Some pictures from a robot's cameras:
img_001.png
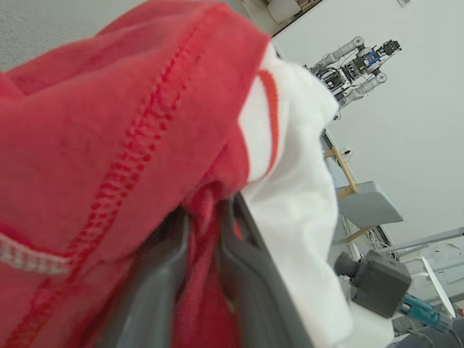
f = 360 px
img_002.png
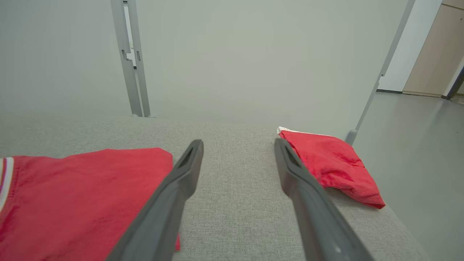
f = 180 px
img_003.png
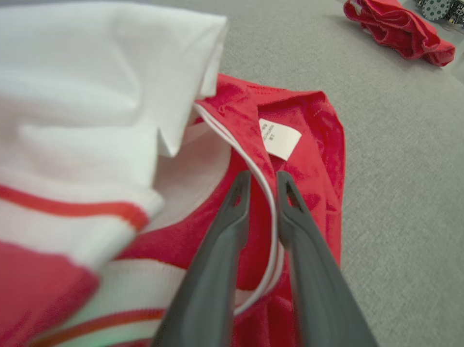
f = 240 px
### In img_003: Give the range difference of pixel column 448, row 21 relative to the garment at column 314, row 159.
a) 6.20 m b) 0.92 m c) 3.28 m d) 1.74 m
d) 1.74 m

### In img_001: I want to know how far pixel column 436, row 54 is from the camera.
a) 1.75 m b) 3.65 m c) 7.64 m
b) 3.65 m

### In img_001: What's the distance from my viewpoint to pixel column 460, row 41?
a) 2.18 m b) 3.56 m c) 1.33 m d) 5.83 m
b) 3.56 m

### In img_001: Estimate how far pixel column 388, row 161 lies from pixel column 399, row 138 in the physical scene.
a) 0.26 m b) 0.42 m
a) 0.26 m

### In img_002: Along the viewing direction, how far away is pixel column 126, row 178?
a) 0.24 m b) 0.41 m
a) 0.24 m

